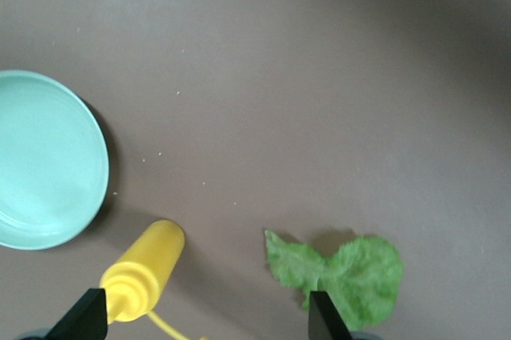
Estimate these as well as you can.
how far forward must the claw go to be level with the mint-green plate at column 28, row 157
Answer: 24.4 cm.
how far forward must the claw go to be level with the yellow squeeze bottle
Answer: 9.5 cm.
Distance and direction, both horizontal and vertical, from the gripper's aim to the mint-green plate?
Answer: Left: 22.5 cm, then up: 5.0 cm.
